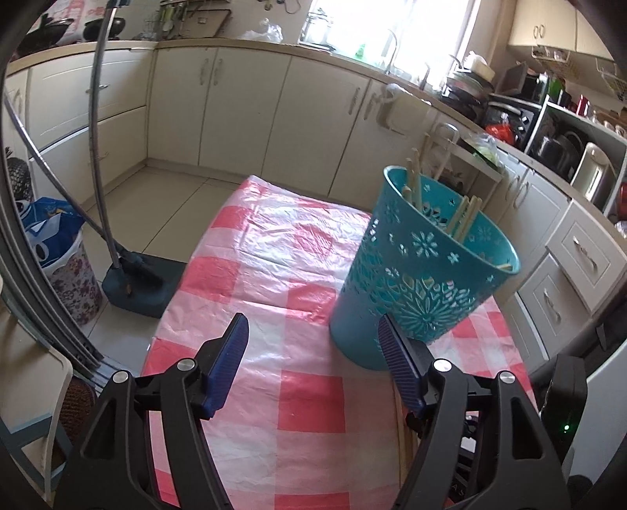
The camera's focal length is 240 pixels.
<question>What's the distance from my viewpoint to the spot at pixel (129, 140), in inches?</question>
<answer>The spot at pixel (129, 140) sits about 35.2 inches away.</answer>
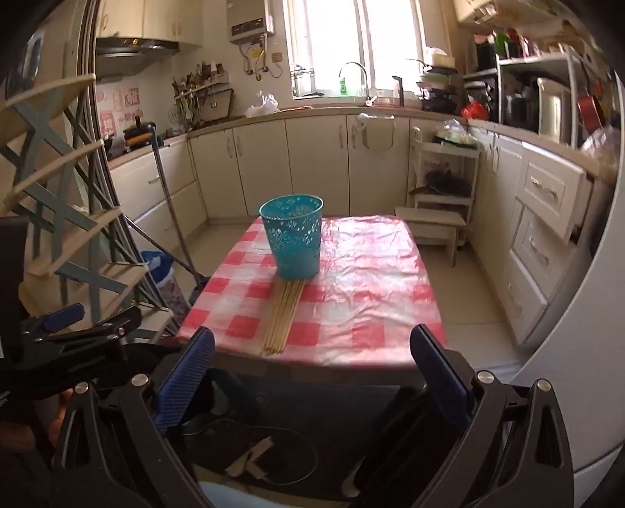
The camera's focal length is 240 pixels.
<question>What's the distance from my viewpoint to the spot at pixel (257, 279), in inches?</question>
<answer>The spot at pixel (257, 279) sits about 20.2 inches away.</answer>
